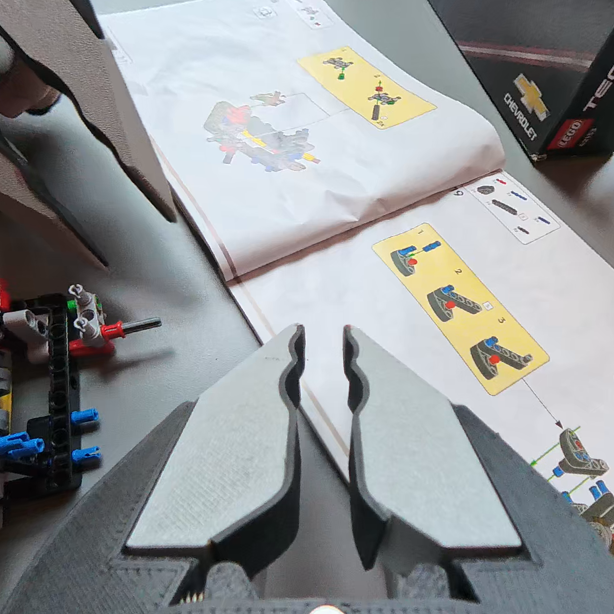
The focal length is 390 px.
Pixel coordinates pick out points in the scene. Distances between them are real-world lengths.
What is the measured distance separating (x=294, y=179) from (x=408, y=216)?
68 mm

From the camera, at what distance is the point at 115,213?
8.96 inches

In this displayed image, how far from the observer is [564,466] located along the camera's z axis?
15.2 centimetres

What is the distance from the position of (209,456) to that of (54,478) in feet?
0.342

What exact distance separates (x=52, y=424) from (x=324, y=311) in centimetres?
12.4

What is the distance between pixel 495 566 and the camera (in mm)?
54

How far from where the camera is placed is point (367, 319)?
19.0cm

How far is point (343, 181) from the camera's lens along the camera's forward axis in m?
0.230

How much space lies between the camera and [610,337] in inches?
7.46

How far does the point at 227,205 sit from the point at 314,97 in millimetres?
121

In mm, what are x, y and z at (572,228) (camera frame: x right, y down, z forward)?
(162, -45, 237)

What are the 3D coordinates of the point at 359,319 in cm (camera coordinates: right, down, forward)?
(2.7, 0.8, 19.0)

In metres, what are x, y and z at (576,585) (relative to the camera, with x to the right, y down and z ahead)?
(0.041, 0.042, 0.051)

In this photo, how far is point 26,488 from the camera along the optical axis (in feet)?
0.460

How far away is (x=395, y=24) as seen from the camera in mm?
358

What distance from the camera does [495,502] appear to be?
6.5 cm
